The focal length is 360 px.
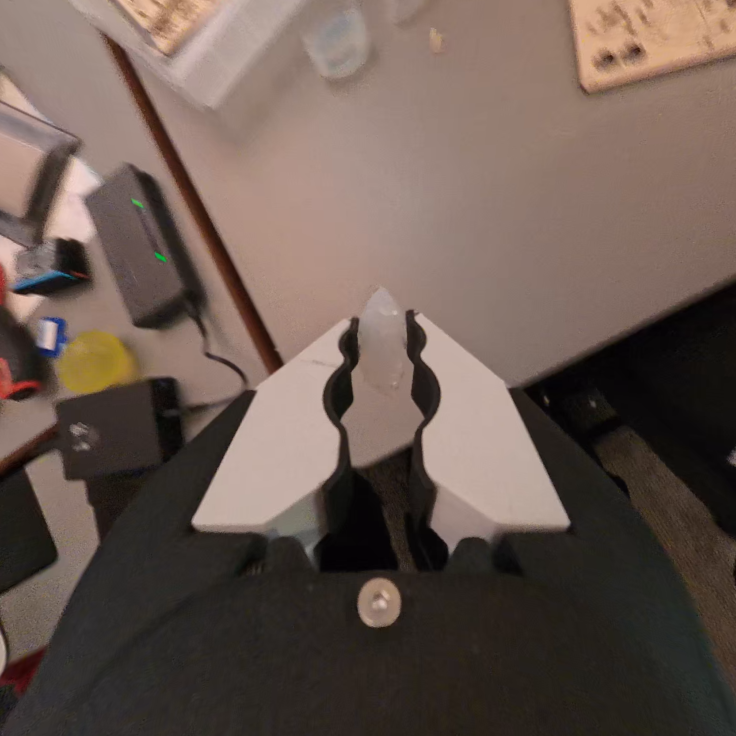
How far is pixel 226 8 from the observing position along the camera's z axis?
0.24m

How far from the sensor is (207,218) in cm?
31.1

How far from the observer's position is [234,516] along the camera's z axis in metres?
0.07

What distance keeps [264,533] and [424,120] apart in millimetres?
291

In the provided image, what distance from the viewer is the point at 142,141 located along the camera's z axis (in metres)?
0.32

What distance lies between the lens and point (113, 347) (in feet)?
1.02

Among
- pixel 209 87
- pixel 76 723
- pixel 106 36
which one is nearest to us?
pixel 76 723

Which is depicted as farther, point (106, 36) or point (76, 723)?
point (106, 36)

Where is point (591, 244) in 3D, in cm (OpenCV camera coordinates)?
(14.8, -8.2, 22.7)

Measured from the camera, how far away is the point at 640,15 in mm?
213

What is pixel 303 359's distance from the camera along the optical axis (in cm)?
10.7

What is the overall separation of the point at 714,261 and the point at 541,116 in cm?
14.5

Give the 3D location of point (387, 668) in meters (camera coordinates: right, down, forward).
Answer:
(0.002, 0.036, 0.045)

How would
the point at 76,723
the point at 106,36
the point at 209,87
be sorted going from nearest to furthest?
the point at 76,723, the point at 209,87, the point at 106,36

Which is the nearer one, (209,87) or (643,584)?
(643,584)

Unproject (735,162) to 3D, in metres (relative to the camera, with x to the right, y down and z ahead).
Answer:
(0.225, -0.126, 0.205)

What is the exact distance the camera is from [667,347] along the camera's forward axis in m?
0.30

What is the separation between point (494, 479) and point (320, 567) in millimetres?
414

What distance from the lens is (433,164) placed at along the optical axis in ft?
0.83

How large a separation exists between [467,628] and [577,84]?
315 mm

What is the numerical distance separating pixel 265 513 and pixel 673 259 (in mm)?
276

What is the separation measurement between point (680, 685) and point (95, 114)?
1.612 feet

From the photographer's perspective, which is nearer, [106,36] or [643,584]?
[643,584]
